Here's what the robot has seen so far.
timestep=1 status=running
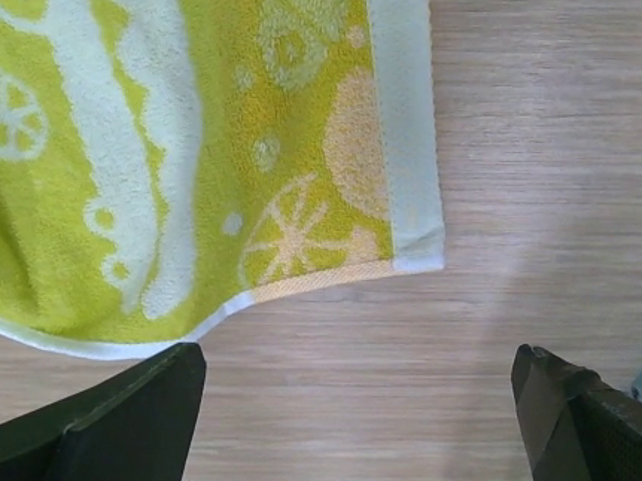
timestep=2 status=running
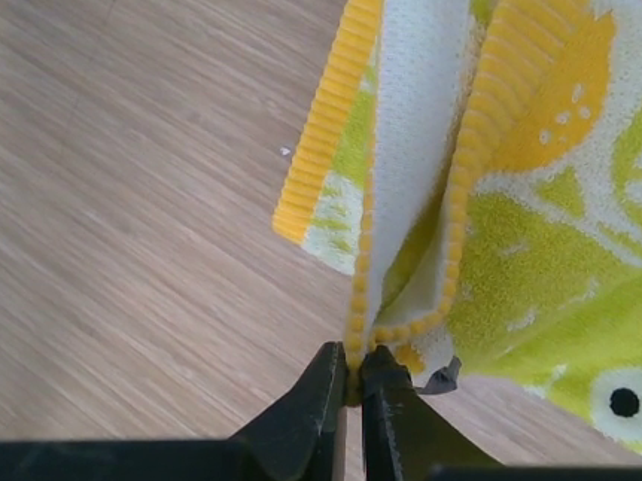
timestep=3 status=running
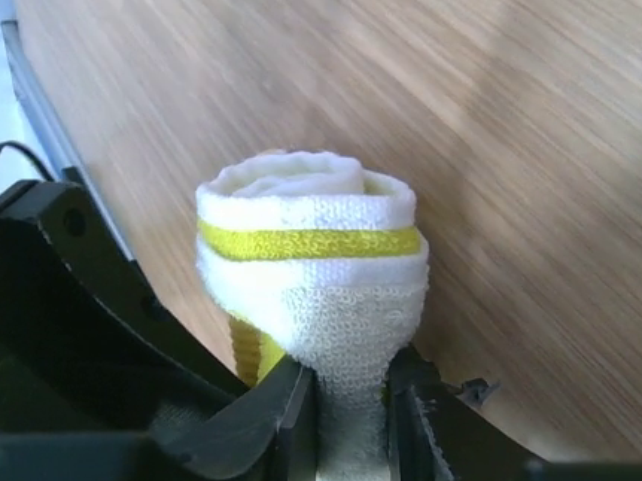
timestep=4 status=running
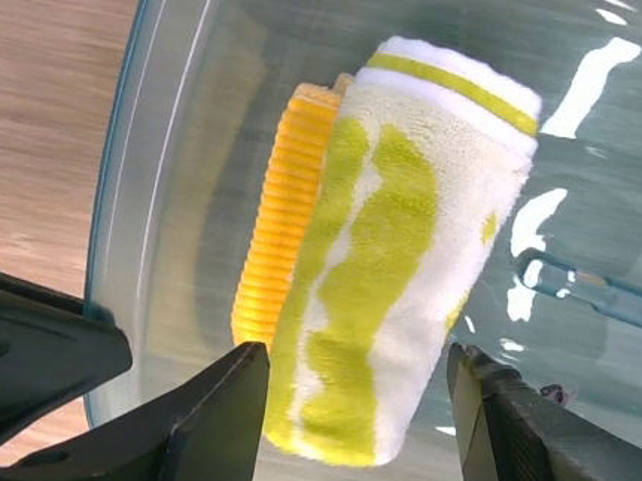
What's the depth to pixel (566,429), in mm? approx. 87 millimetres
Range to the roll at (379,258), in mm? approx. 163 millimetres
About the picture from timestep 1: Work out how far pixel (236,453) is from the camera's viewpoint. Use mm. approx. 261 millimetres
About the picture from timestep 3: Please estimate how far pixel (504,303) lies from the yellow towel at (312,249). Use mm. approx. 42 millimetres
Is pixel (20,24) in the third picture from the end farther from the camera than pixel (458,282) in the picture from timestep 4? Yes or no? yes
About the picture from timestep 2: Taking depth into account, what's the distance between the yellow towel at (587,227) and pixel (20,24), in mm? approx. 274 millimetres
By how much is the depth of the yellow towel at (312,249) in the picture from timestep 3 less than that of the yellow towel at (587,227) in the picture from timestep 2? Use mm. 61 millimetres
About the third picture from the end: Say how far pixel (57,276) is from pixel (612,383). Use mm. approx. 279 millimetres
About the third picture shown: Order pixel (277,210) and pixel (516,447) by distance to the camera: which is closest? pixel (516,447)
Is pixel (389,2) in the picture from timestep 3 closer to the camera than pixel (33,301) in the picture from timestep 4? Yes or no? yes
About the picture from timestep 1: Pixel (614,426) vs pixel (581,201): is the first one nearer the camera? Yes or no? yes
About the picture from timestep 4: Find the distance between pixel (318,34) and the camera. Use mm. approx. 214 millimetres
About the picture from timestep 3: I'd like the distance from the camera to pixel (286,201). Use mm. approx. 118 millimetres
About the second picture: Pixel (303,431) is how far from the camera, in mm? approx. 87 millimetres
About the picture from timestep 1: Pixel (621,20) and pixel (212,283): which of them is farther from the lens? pixel (212,283)
